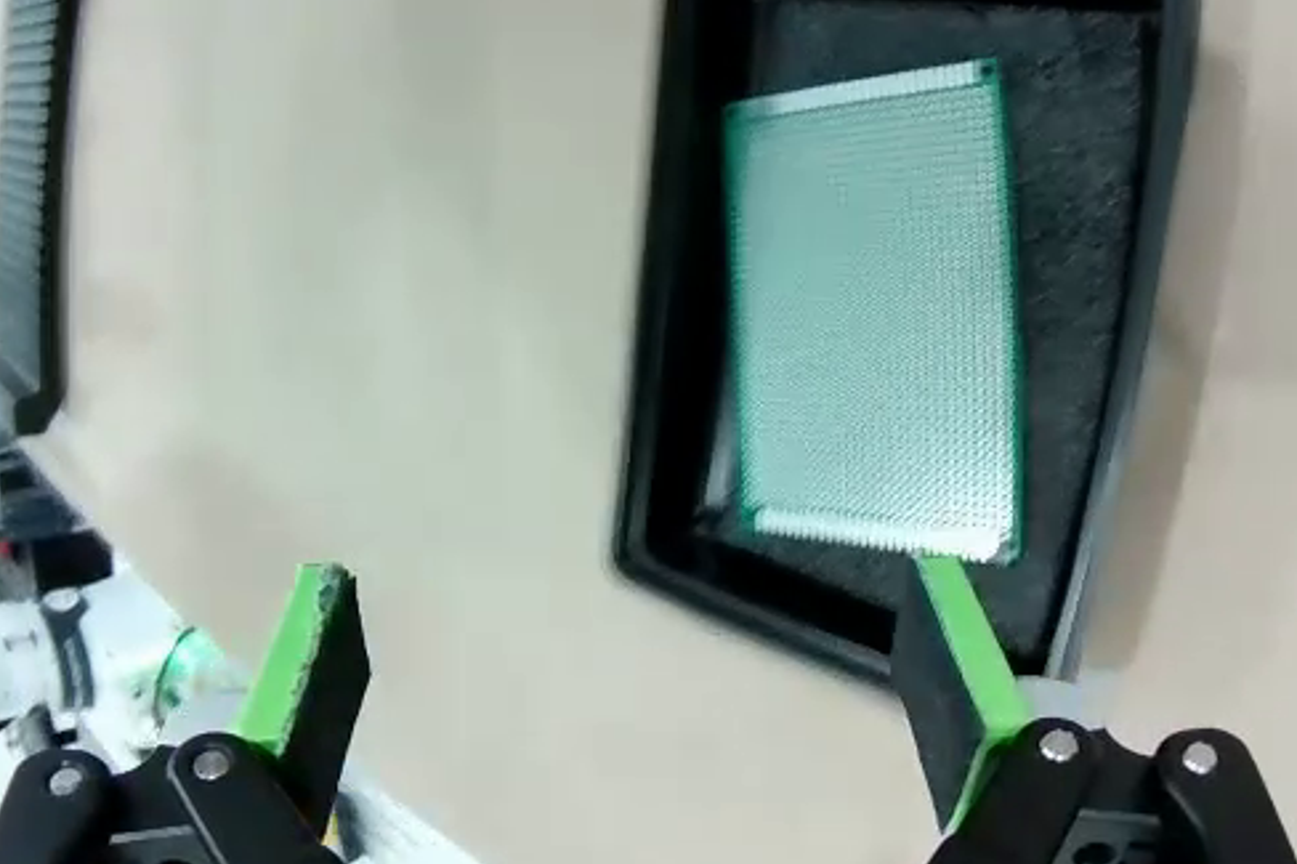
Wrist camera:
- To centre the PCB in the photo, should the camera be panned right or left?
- Right
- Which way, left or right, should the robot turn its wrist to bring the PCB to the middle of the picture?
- Right
